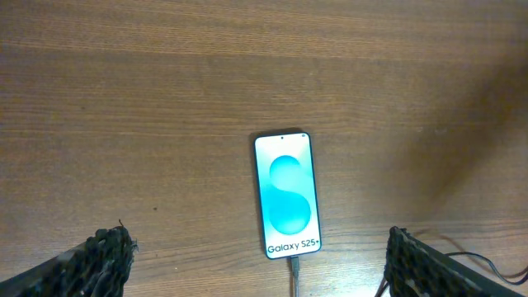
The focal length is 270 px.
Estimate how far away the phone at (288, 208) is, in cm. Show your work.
Physical size ≈ 15.7 cm
Endpoints: (281, 135), (294, 255)
Size in the image = √((294 − 281)² + (255 − 135)²) = 121 px
Depth = focal length × physical size ÷ size in the image = 270 × 15.7 ÷ 121 = 35.0 cm
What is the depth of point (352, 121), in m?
0.38
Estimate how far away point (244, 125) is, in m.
0.35
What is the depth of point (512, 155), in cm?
42.6
